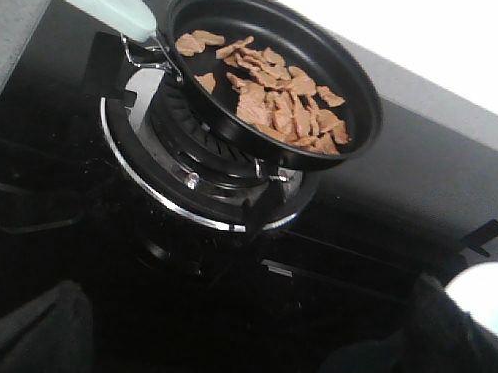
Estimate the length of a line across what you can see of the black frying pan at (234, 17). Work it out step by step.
Real span ≈ 15.5 cm
Edge pixels: (166, 15), (369, 145)
Span in pixels = sqrt((369 - 166)^2 + (145 - 15)^2) = 241 px
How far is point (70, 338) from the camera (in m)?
0.09
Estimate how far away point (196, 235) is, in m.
0.33
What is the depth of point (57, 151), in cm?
31.2
